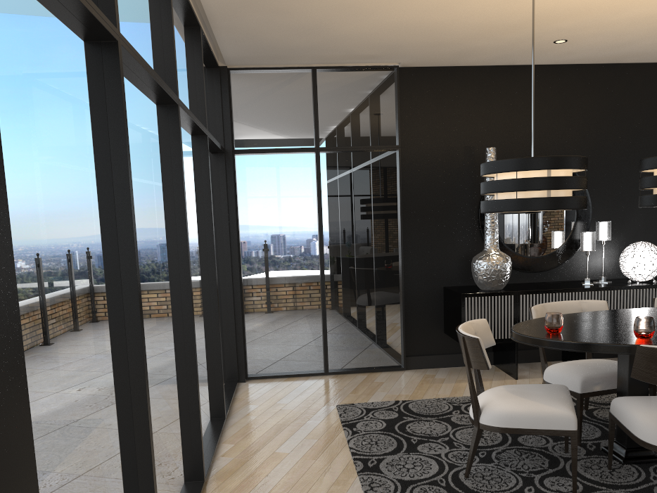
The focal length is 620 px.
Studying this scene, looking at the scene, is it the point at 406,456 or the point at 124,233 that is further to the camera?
the point at 406,456

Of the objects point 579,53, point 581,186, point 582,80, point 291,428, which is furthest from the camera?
point 582,80

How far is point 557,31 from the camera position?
4767mm

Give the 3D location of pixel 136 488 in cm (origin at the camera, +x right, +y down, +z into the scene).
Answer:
(-68, 86, 214)

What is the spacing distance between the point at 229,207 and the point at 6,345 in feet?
14.7

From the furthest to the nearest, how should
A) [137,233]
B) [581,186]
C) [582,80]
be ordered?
1. [582,80]
2. [581,186]
3. [137,233]

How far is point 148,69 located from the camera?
100 inches

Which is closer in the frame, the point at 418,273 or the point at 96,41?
the point at 96,41

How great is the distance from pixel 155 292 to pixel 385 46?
3.16 metres

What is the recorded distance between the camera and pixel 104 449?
1.82 metres

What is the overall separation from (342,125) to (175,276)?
291 cm

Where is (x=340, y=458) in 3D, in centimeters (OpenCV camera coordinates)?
(7, 126, 361)

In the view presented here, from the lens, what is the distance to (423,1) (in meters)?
4.02

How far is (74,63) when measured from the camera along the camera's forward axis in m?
1.83

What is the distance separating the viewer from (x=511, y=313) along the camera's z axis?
17.0 feet

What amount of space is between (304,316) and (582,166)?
3.11m

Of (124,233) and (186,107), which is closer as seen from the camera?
(124,233)

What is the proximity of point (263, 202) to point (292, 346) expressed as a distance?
1323mm

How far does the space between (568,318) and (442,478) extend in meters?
1.27

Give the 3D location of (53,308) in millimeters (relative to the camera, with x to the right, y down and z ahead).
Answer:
(-674, 152, 1521)

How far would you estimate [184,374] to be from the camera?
10.5 feet

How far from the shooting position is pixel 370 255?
5.68m

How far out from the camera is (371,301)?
5694 millimetres
